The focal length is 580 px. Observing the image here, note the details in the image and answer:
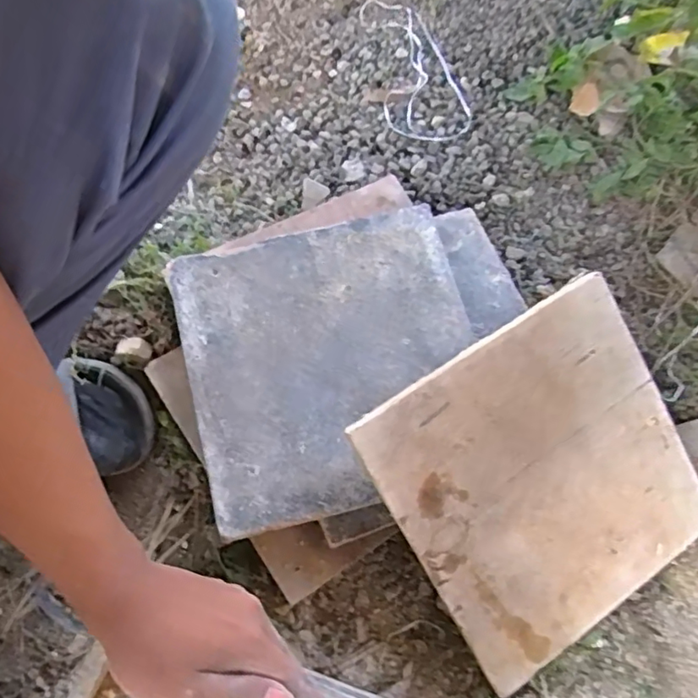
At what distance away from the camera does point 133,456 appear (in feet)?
1.70

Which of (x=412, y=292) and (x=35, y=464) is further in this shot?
(x=412, y=292)

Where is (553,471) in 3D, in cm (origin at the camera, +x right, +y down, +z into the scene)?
(16.0, 9.7, 47.0)

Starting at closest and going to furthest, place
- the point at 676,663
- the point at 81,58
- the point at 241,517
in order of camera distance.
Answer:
the point at 81,58 → the point at 241,517 → the point at 676,663

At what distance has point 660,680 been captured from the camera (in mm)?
489

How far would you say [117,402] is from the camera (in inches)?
20.86

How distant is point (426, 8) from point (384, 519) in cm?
57.9

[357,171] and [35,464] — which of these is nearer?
[35,464]

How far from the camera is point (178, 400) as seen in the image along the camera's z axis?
52.0 centimetres

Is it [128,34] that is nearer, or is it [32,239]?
[128,34]

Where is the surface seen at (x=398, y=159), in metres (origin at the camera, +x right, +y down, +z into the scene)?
(0.051, -0.203, 0.635)

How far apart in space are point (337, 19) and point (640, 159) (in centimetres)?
37.5

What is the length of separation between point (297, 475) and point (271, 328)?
0.13 meters

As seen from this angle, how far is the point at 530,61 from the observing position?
66.8 centimetres

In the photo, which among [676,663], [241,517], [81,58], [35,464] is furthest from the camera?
[676,663]

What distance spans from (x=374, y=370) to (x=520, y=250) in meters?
0.23

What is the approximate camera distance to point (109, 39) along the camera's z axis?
23.9 centimetres

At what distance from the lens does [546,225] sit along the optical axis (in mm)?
634

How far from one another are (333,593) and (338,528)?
70 mm

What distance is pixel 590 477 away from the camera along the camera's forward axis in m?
0.48

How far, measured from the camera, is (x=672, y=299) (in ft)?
1.93

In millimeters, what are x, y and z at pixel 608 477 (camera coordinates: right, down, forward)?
(209, 105, 485)

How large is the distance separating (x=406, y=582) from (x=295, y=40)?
1.991 ft
